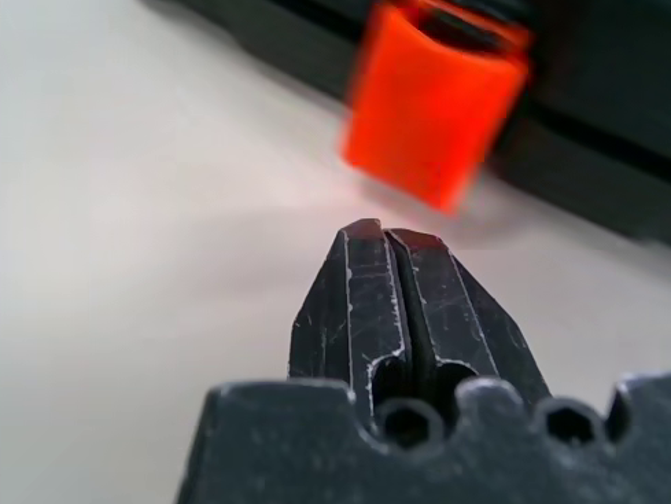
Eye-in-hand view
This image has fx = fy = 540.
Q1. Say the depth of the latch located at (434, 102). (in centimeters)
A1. 9.4 centimeters

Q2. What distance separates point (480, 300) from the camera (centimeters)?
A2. 7.3 centimeters

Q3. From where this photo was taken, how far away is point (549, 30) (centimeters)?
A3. 9.2 centimeters

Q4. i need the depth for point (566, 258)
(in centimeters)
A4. 12.9 centimeters

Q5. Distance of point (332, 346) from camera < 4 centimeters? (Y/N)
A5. N

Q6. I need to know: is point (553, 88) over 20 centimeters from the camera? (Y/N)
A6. N

